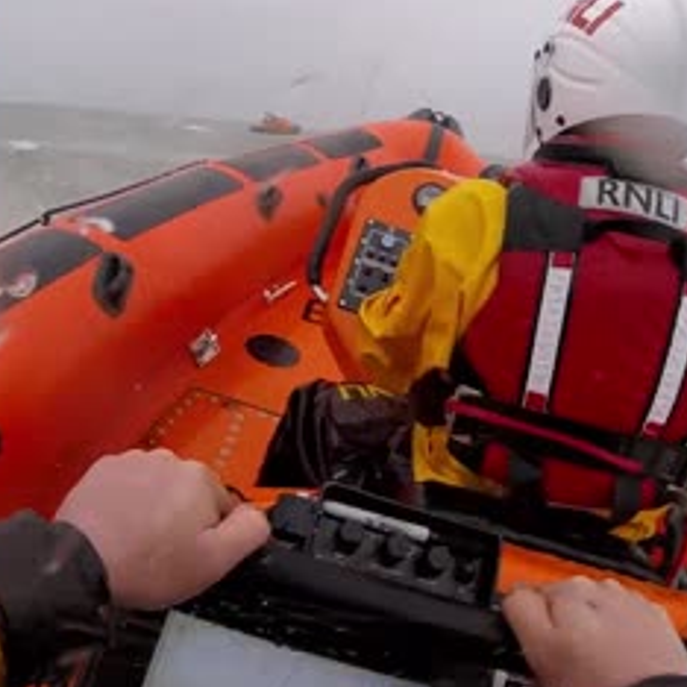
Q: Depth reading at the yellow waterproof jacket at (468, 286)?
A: 9.6 ft
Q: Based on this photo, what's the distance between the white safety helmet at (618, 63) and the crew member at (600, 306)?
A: 1.3 ft
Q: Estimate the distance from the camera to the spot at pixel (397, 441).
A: 11.1 ft
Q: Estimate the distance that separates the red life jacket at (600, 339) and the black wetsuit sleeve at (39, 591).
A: 4.4 ft
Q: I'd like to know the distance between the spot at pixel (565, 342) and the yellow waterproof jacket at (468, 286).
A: 0.6 ft
